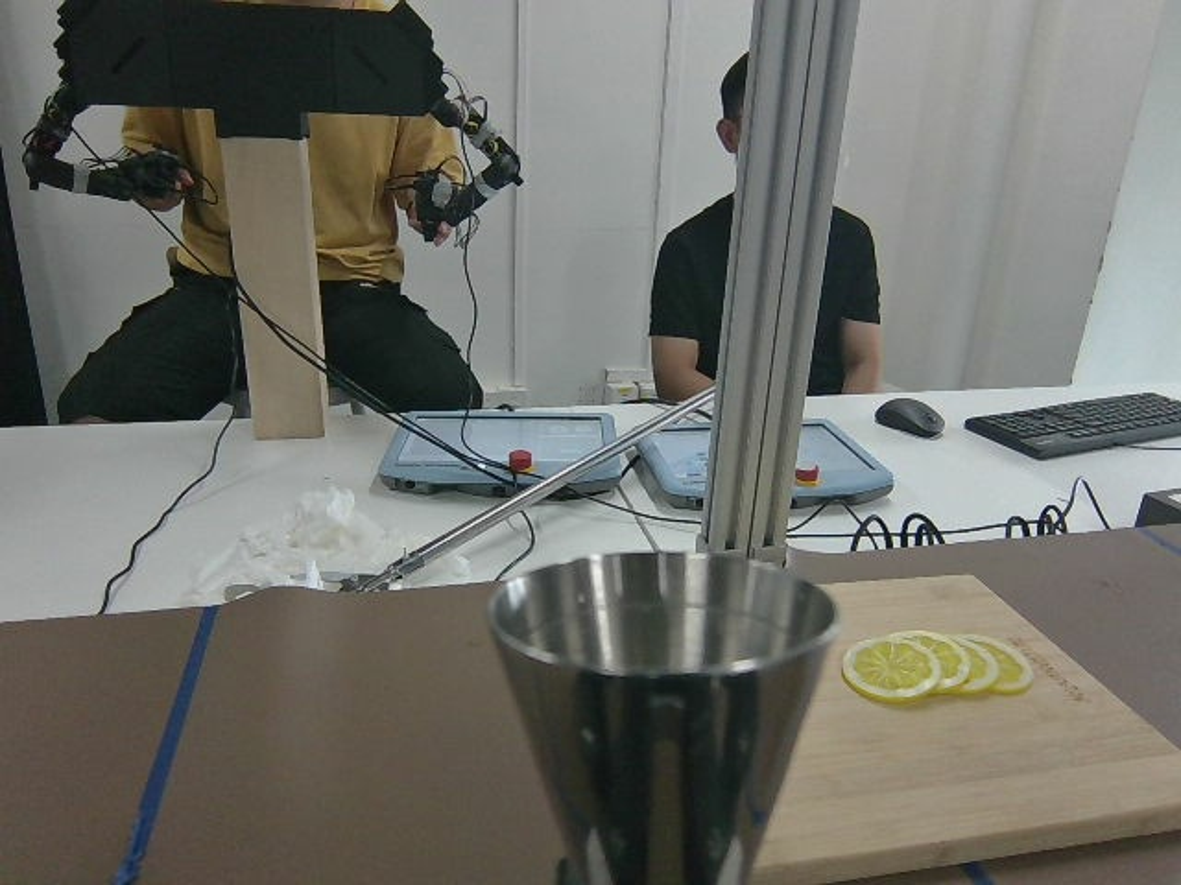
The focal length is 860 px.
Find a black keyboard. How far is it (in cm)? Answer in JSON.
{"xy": [1084, 424], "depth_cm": 131.9}
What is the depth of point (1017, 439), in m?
1.258
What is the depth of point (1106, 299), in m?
2.221
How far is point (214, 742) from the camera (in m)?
0.485
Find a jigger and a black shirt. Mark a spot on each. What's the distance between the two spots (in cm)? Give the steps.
Jigger: pixel (630, 727), depth ≈ 23.3 cm
Black shirt: pixel (694, 253), depth ≈ 167.4 cm
Gap in the image plane ≈ 49.3 cm
Depth gap = 167.4 - 23.3 = 144.1 cm
Straight-line distance = √(gap in the image plane² + depth gap²) = √(49.3² + 144.1²) = 152.3 cm
